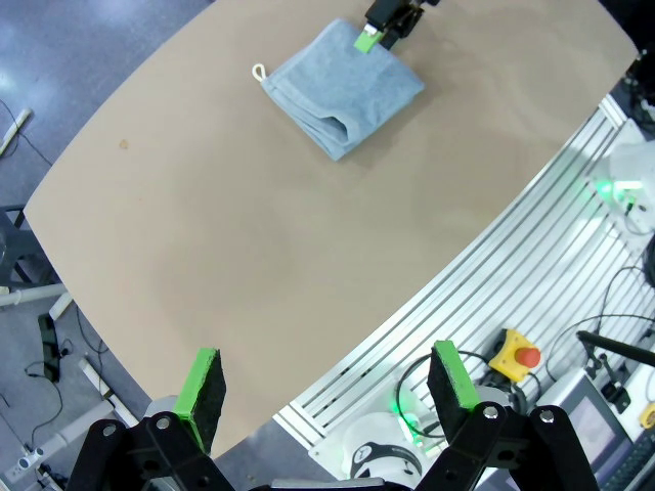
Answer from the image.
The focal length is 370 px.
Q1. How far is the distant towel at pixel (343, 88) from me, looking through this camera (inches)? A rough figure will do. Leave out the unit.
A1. 21

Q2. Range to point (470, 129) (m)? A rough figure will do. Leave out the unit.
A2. 0.53

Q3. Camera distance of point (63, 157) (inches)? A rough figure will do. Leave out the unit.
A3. 22

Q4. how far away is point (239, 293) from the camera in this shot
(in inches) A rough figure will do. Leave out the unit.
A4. 21

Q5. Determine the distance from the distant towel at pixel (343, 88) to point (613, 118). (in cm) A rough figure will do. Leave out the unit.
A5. 67

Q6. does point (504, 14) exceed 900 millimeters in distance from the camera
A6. No.

